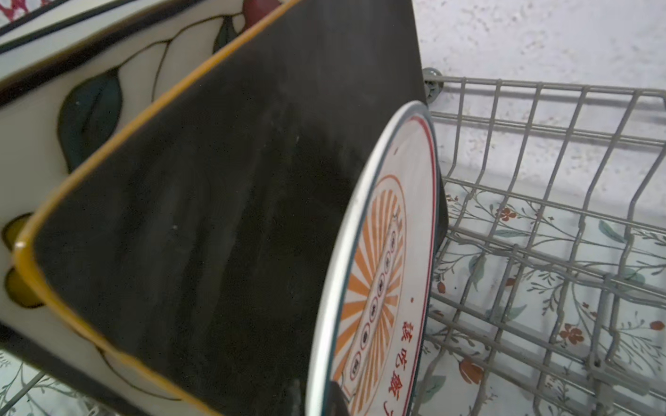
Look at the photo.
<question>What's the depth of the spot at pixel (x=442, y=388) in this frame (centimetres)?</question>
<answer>21.6 centimetres</answer>
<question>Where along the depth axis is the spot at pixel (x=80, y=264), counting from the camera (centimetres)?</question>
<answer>7.5 centimetres</answer>
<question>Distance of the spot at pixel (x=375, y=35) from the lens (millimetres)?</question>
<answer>161 millimetres</answer>
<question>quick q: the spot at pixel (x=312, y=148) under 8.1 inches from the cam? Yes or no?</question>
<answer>yes</answer>
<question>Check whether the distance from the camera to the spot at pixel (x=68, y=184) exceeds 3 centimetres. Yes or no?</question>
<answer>yes</answer>
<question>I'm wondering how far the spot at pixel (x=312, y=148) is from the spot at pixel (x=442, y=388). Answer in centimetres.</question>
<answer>17.9 centimetres</answer>
